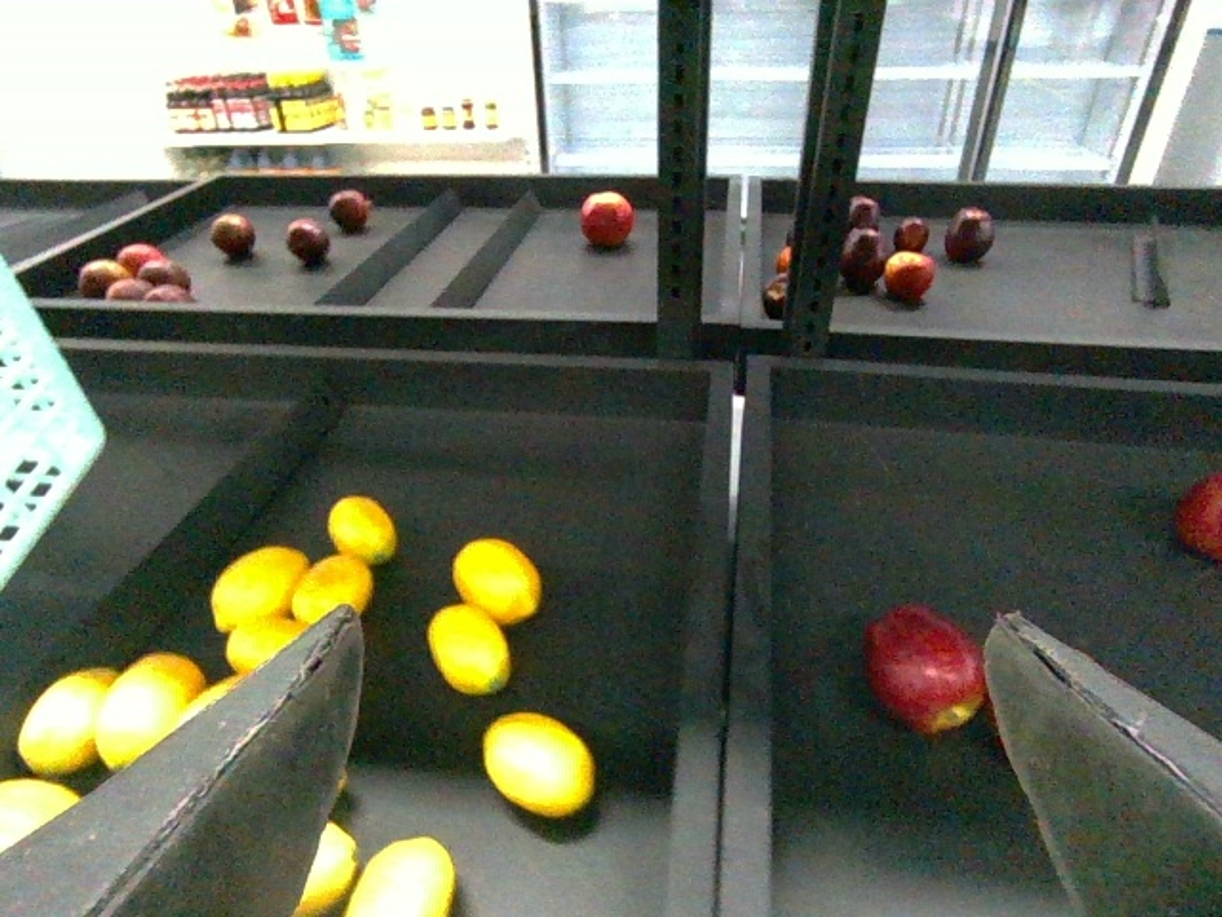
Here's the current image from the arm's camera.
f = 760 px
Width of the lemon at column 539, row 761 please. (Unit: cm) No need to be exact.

7 cm

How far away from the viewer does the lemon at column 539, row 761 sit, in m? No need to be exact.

0.50 m

